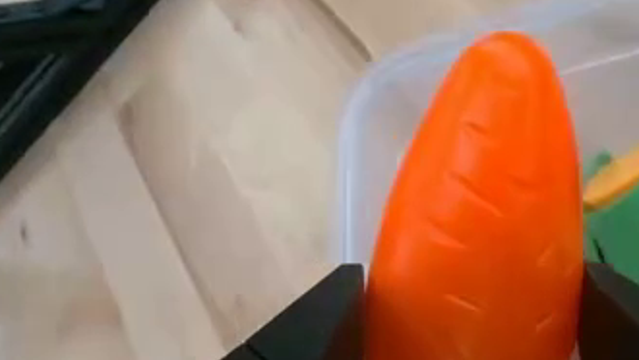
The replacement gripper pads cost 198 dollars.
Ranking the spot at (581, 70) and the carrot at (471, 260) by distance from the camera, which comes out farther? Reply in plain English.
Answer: Between the spot at (581, 70) and the carrot at (471, 260), the one lying at greater depth is the spot at (581, 70).
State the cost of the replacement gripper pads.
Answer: 198 dollars
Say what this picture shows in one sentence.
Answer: A bright orange toy carrot is held between dark gripper fingers above a clear plastic container on a wooden surface.
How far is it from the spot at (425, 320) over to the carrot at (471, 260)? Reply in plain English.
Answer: Going straight from the spot at (425, 320) to the carrot at (471, 260) covers 1 centimetre.
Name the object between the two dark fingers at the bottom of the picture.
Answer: It is an orange toy carrot.
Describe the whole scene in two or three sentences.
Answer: A smooth orange toy carrot with small grooves is in the foreground, between the black fingers of a gripper. Behind it is a clear plastic container with something green and something yellow-orange at the right edge. The container is on a pale wooden surface, and part of a black object shows in the upper left corner.
